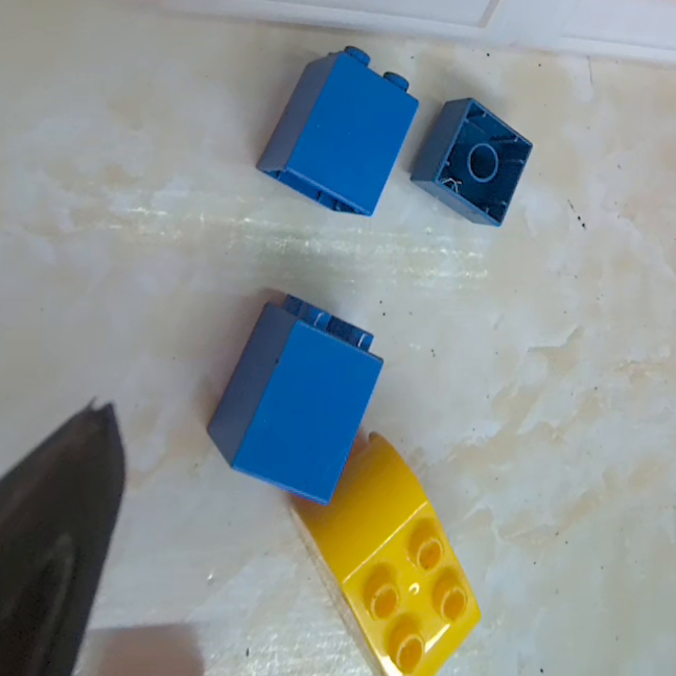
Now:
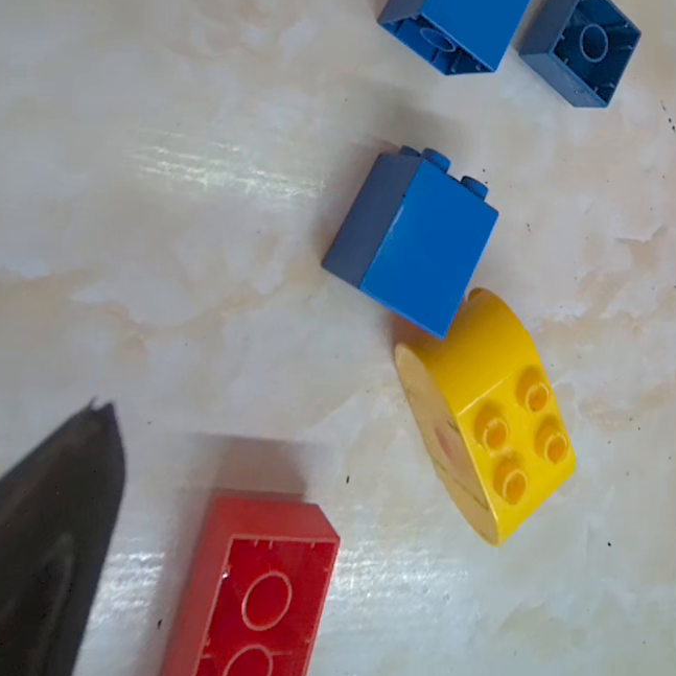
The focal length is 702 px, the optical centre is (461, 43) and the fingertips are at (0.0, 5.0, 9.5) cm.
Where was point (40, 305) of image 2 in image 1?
out of view
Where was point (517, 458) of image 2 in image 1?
[412, 620]
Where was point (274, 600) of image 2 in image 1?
out of view
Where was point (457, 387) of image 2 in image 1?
[343, 553]
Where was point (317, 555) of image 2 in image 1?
out of view
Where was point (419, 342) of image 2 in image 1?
[304, 507]
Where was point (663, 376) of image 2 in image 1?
[590, 483]
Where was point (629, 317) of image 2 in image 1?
[548, 427]
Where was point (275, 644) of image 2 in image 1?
out of view
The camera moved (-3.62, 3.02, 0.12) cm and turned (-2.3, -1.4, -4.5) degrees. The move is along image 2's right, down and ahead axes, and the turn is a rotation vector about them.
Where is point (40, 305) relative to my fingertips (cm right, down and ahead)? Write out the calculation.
Match in image 1: out of view, so can't triangulate
Depth ~ 17.8 cm
Right of the camera ~ -10.7 cm
Down from the camera ~ 6.2 cm
From the fingertips = (right, down, depth) - fingertips = (-10.7, 6.2, 17.8) - (0.0, 5.0, 9.5) = (-10.7, 1.2, 8.3) cm
Is that point where the fingertips would close? no
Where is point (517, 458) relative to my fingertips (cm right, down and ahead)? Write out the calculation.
Match in image 1: (412, 620)
Lens distortion: small
Without the rotation = (412, 620) rotated by (2.3, 1.4, 4.5) degrees = (388, 568)
Disparity in x = 388 - 517 = -129 px
Pixels from centre = 388 - 461 = -73 px
Depth = (focal length * move right - pixels from centre * move ahead) / disparity = (702 * (-3.62) - (-73) * 0.12) / (-129) = (-2541.24 - (-8.76)) / (-129) = -2532.48 / (-129) = 19.6 cm
Right of the camera ~ 1.6 cm
Down from the camera ~ 10.9 cm
From the fingertips = (right, down, depth) - fingertips = (1.6, 10.9, 19.6) - (0.0, 5.0, 9.5) = (1.6, 5.9, 10.1) cm
Is that point where the fingertips would close? no
